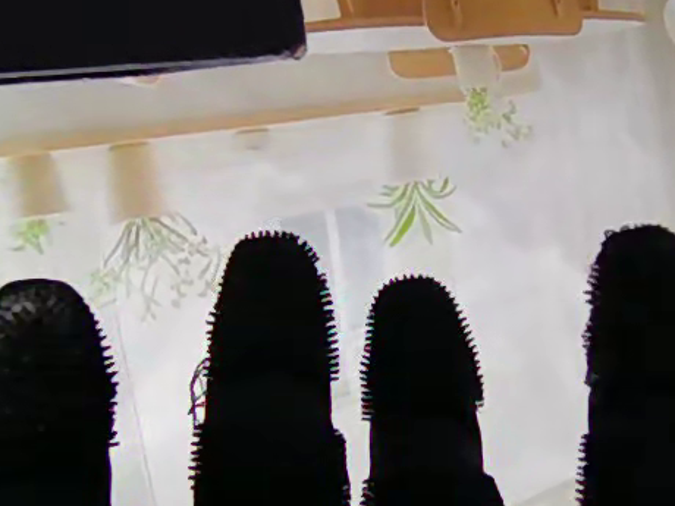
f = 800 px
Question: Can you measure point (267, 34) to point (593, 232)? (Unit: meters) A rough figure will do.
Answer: Approximately 0.63m.

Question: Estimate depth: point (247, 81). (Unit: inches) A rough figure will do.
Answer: Close to 22in.

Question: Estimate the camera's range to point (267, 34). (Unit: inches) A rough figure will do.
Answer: I'd estimate 6in.

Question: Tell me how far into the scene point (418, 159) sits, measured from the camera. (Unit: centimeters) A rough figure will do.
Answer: Estimated at 63cm.

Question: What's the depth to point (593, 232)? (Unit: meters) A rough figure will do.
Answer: About 0.73m from the camera.

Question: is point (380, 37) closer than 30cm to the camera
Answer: No

